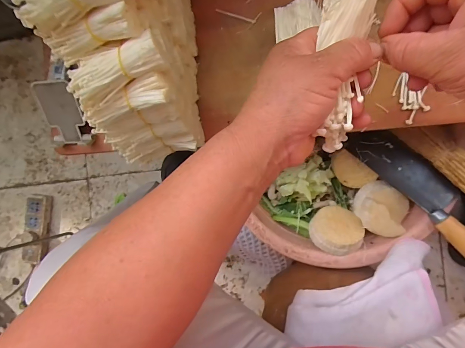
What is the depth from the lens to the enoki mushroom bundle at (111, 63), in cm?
29.1
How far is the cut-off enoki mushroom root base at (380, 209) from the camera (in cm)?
48.7
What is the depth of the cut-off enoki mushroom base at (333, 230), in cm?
50.6
